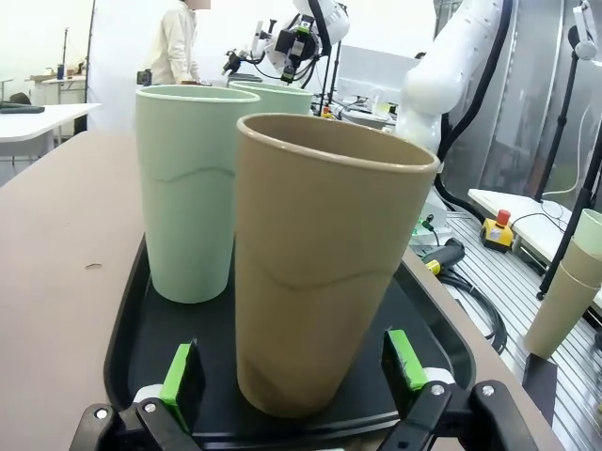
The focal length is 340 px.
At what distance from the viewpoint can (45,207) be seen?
361 mm

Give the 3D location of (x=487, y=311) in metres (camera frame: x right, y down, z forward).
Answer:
(0.353, 0.147, 0.550)

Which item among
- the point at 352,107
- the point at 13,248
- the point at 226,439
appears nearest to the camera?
the point at 226,439

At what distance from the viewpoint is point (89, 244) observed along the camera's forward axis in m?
0.310

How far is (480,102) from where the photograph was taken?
24.27 inches

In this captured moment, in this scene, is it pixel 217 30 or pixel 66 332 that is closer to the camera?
pixel 66 332

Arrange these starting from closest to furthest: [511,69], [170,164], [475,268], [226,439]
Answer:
[226,439], [170,164], [475,268], [511,69]

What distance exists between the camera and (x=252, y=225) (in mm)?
130

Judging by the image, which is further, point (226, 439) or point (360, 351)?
point (360, 351)

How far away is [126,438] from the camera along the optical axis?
8.0cm

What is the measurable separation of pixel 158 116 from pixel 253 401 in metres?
0.178

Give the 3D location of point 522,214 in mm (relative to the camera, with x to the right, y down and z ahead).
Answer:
(692, -51, 885)

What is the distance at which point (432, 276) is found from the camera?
14.09 inches

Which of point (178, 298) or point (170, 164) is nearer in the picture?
point (170, 164)

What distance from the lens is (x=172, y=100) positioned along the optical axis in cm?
17.5

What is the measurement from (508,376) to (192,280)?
26.8cm

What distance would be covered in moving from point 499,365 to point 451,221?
0.745m

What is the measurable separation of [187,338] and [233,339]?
0.111 feet

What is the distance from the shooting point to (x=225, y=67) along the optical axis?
206.6 cm

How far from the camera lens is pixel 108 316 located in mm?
233

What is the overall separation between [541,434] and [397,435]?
21.0cm

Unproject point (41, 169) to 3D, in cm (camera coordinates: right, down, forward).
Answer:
(-44.0, -10.7, 46.9)

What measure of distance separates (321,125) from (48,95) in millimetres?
4423
